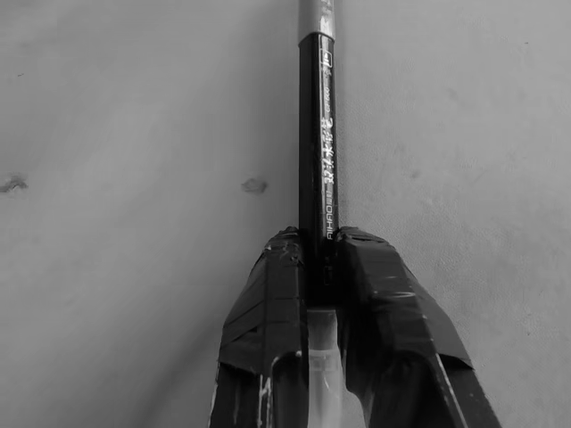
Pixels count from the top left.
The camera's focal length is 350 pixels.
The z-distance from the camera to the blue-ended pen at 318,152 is 9.9 centimeters.
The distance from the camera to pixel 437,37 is 12.0 centimeters.
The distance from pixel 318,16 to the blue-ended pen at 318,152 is 4.6 centimeters.
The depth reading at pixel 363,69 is 11.6 centimeters.
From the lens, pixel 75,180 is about 11.1 centimeters away.
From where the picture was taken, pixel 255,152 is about 11.0 centimeters away.
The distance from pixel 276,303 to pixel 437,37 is 11.1 centimeters.
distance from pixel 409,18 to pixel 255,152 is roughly 7.3 centimeters
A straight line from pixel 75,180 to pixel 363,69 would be 10.0 centimeters long.
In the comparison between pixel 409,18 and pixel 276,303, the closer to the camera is pixel 276,303.
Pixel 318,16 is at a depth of 11.0 centimeters.
